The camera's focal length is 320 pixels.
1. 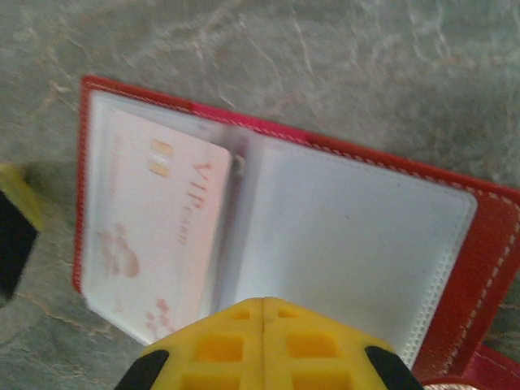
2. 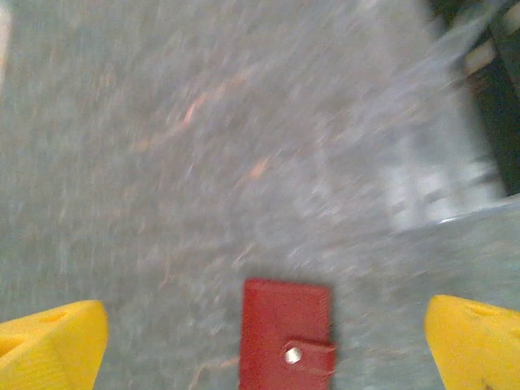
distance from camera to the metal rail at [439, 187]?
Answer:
23.0 cm or so.
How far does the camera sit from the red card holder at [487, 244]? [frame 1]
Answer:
7.8 cm or so.
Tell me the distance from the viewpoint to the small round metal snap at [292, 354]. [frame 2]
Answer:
Roughly 25.2 cm from the viewpoint.
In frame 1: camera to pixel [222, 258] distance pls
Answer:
About 11.8 cm.
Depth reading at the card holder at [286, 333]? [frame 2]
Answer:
Maybe 25.7 cm.
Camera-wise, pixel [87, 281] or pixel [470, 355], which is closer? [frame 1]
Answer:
Pixel [470, 355] is closest.
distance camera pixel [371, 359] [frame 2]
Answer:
About 23.7 cm from the camera.
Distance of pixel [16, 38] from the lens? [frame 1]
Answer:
15.6 cm, roughly.
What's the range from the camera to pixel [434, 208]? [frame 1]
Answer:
Roughly 8.3 cm from the viewpoint.
